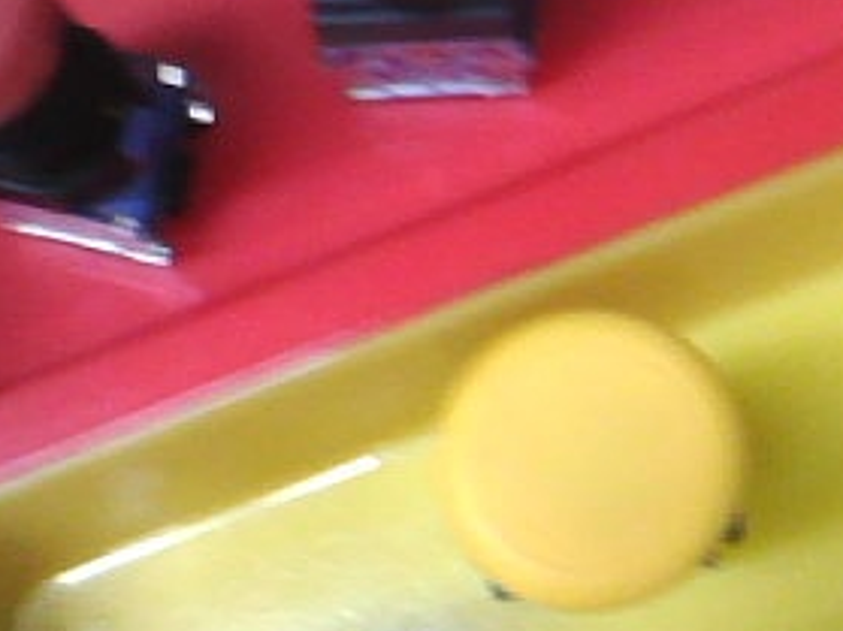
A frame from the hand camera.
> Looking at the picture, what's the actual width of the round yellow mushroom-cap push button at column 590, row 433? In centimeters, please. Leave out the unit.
3.8
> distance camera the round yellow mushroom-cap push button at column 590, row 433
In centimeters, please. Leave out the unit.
18.3
